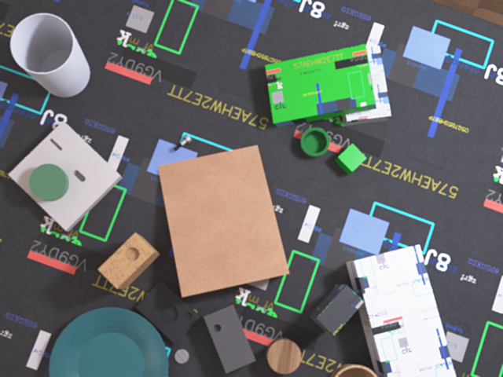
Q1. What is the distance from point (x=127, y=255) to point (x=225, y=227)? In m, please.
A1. Roughly 0.14m.

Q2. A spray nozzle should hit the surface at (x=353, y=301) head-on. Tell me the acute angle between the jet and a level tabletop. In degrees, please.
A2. Roughly 90 deg.

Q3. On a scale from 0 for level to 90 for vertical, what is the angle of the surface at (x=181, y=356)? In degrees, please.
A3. Roughly 0 deg.

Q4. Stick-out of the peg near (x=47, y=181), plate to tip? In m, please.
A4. Roughly 0.02m.

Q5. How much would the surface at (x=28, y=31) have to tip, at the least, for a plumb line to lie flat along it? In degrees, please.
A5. Roughly 2 deg.

